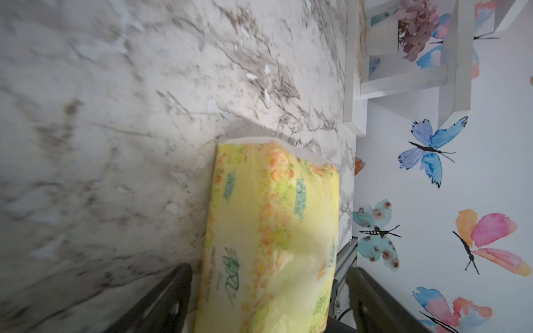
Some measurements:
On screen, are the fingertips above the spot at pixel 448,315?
Yes.

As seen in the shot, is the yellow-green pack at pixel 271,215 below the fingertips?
No.

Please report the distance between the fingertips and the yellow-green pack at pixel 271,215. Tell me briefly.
The distance from the fingertips to the yellow-green pack at pixel 271,215 is 0.034 m.

